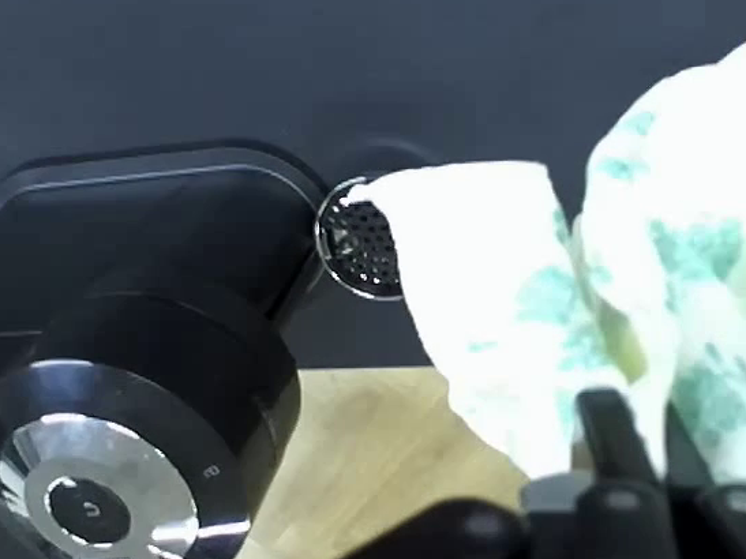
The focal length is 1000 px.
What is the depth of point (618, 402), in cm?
16.2
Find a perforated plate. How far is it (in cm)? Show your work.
Location: (355, 242)
Edges: (336, 188), (373, 299)
Span in pixels = √((373 − 336)² + (299 − 188)²) = 117 px
Physical span ≈ 8.2 cm
Depth = focal length × physical span / span in pixels = 1000 × 8.2 / 117 = 70.1 cm
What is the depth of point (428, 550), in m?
0.12
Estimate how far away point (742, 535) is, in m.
0.12
